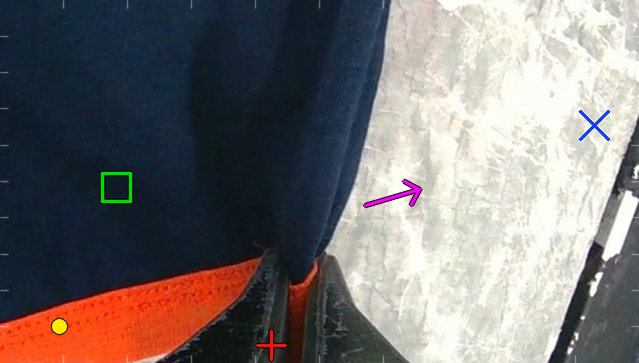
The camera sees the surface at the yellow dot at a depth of 146 millimetres.
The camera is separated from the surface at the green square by 146 millimetres.
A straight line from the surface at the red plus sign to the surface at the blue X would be 188 millimetres long.
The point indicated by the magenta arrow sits 196 millimetres from the camera.
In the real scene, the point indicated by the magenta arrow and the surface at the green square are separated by 95 millimetres, point to point.
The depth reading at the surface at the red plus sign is 89 millimetres.
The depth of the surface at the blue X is 232 millimetres.
